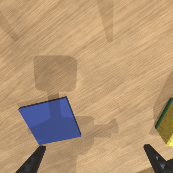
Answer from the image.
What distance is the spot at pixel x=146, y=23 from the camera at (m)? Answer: 0.144 metres
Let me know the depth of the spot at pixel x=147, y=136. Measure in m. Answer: 0.212 metres
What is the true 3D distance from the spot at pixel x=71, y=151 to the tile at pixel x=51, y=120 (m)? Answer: 0.080 metres
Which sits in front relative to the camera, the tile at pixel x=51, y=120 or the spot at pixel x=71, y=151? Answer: the tile at pixel x=51, y=120
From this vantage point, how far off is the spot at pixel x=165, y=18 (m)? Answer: 0.141 metres
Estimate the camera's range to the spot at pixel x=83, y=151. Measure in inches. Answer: 9.1 inches
